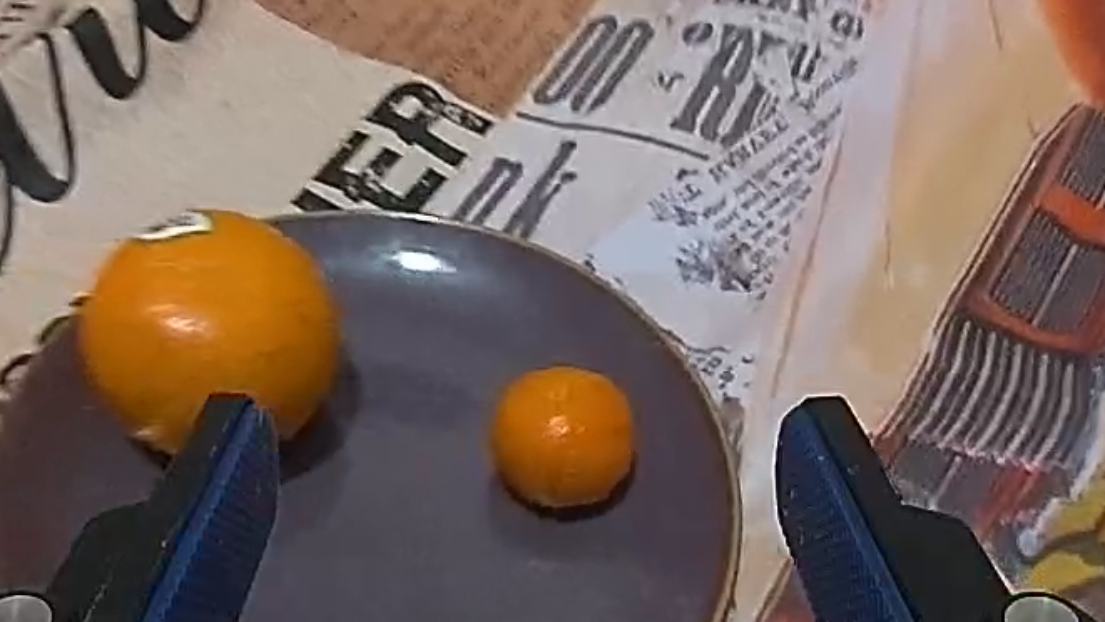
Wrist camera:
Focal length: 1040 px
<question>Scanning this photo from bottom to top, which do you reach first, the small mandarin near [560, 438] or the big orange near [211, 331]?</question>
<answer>the small mandarin</answer>
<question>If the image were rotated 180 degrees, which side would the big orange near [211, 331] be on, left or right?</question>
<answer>right</answer>
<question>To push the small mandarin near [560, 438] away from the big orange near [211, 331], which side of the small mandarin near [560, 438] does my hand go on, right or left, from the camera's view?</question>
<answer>left</answer>
